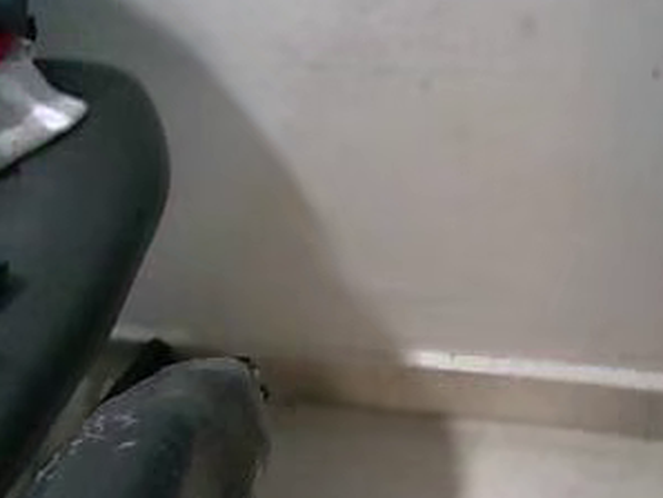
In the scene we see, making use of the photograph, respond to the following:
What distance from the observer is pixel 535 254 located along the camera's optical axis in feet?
2.665

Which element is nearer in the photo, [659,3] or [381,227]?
[659,3]

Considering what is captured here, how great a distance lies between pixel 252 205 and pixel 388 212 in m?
0.130

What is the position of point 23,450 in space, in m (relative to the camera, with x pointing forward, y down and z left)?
(0.519, 0.112, 0.169)

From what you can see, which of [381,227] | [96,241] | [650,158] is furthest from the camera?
[381,227]

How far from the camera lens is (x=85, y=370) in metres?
0.574

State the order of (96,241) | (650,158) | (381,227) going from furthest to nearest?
(381,227), (650,158), (96,241)

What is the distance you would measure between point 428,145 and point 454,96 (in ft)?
0.178

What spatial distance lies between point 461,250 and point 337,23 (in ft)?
0.763

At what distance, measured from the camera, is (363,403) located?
1.005 metres

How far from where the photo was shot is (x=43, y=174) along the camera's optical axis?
0.604 metres

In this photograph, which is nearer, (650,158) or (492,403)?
(650,158)

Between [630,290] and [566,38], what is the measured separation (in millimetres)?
252

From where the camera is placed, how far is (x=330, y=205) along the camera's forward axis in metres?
0.843

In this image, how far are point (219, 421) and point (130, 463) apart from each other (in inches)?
0.56

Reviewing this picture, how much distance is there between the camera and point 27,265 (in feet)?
1.830

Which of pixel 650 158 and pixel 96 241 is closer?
pixel 96 241

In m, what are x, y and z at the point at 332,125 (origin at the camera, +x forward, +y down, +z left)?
(0.787, -0.102, -0.003)

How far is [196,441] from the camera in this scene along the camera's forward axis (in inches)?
3.02

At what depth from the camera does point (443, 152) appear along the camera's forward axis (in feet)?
2.531

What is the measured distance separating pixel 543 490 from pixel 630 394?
132 mm

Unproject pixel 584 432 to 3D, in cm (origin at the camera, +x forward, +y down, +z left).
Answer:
(92.9, 19.3, -26.6)

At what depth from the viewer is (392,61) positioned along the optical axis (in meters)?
0.730
